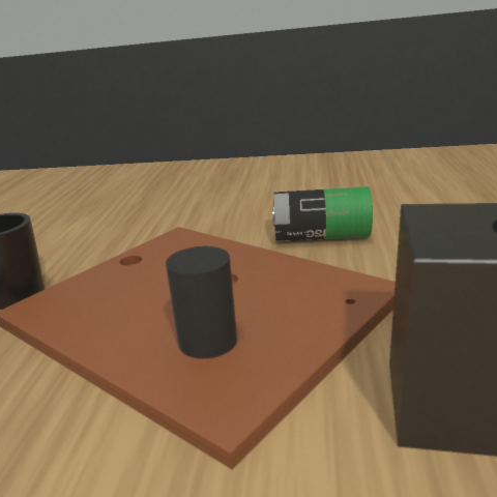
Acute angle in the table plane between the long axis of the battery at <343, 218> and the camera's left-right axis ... 3°
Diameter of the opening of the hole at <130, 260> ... 0.6 inches
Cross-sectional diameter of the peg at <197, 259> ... 1.1 inches
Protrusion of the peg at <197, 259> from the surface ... 1.6 inches
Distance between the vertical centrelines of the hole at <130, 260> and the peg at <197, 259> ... 4.3 inches
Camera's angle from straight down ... 66°
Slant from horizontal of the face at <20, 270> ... 86°
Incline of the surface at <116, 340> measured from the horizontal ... 0°
